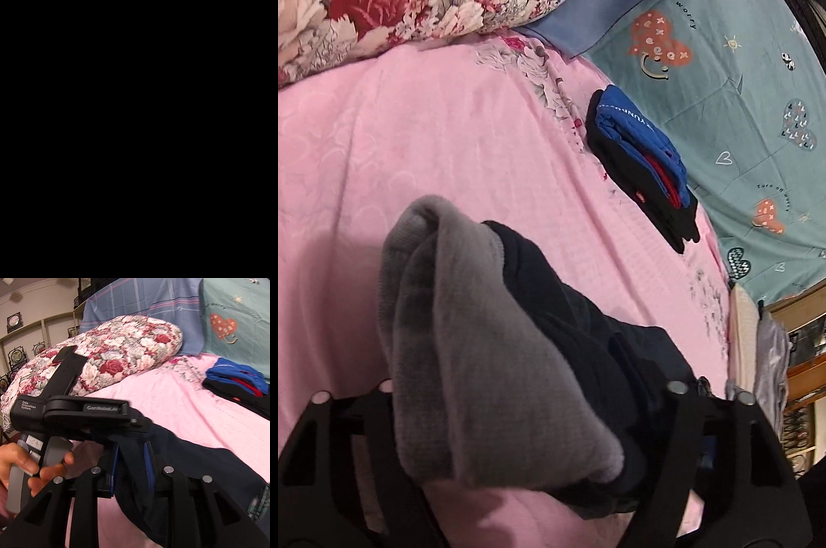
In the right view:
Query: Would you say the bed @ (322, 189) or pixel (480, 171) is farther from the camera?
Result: pixel (480, 171)
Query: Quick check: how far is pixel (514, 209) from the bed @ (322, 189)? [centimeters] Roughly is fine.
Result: 14 centimeters
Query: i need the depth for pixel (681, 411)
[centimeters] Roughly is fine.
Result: 6 centimeters
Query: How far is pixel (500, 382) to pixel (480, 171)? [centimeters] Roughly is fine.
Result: 17 centimeters
